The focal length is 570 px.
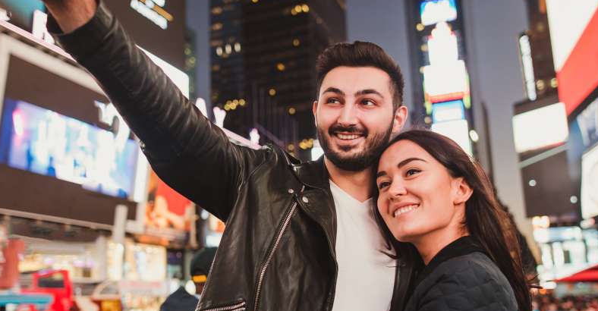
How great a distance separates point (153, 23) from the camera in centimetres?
4001

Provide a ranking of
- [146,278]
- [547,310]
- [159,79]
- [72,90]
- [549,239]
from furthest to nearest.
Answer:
[549,239] > [146,278] > [72,90] > [547,310] > [159,79]

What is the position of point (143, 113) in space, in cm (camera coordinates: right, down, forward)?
(-46, -12, 172)

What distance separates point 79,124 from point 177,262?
15109mm

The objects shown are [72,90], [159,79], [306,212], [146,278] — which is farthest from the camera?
[146,278]

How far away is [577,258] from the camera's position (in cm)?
7336

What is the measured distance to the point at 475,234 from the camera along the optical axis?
2261 millimetres

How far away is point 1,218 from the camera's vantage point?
80.5 feet

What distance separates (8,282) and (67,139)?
14403mm

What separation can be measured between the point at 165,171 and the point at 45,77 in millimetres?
25663

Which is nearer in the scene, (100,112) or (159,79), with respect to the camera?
(159,79)

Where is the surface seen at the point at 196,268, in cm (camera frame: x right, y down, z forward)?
(-106, 118, 596)

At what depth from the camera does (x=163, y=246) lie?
119ft

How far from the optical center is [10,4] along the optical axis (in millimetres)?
28150

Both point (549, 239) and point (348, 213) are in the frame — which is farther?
point (549, 239)

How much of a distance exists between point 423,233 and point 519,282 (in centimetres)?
56

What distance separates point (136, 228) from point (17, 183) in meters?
7.67

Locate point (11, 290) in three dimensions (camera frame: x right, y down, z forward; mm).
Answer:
(-6565, 3088, 13241)

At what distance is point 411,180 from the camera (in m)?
2.17

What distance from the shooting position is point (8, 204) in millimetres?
24345

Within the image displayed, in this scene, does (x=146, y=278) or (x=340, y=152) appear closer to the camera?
(x=340, y=152)

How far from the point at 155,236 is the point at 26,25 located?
13020mm

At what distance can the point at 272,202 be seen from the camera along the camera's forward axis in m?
2.06
